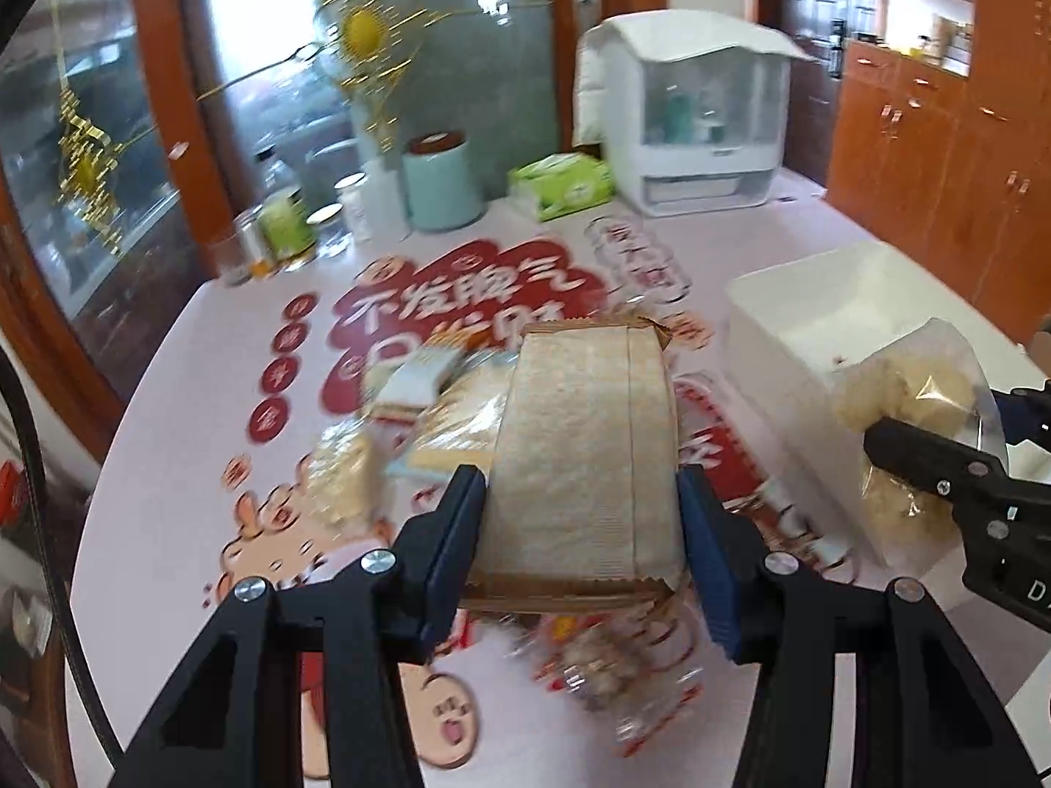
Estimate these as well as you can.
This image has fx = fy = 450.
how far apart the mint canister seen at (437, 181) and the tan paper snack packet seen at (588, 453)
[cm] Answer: As the crow flies, the mint canister seen at (437, 181) to the tan paper snack packet seen at (588, 453) is 57.2 cm.
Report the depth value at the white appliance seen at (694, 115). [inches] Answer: The distance between the lens and the white appliance seen at (694, 115) is 21.3 in.
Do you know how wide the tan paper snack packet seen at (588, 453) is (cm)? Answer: Measured across, the tan paper snack packet seen at (588, 453) comes to 5.2 cm.
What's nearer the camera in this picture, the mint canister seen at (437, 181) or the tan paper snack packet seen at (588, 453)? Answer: Comparing how far the mint canister seen at (437, 181) and the tan paper snack packet seen at (588, 453) are from the camera, the nearer is the tan paper snack packet.
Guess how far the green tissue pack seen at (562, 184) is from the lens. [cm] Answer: The distance between the lens and the green tissue pack seen at (562, 184) is 61.6 cm.
